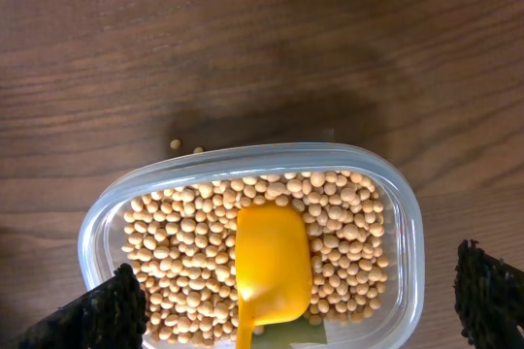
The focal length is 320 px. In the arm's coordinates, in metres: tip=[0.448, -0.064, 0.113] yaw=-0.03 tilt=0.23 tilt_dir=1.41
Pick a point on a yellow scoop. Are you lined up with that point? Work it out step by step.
Yellow scoop: pixel (274, 268)
Where the gripper would land: (284, 216)
Gap right in the picture ≈ -0.005 m
Gap up in the picture ≈ -0.023 m
Picture right, in the arm's axes = (cos(yaw), sin(yaw)) = (cos(-0.03), sin(-0.03)) = (1.000, -0.030)
Picture up, in the arm's axes = (-sin(yaw), cos(yaw)) = (0.030, 1.000)
Move = gap right · picture right + gap up · picture up = -0.005 · (1.000, -0.030) + (-0.023) · (0.030, 1.000) = (-0.006, -0.023) m
New position = tip + move = (0.448, -0.064) + (-0.006, -0.023) = (0.442, -0.087) m
Length of the move = √((-0.006)² + (-0.023)²) = 0.024 m
Lined up (within 0.02 m)? 0.024 ≥ 0.02, so no
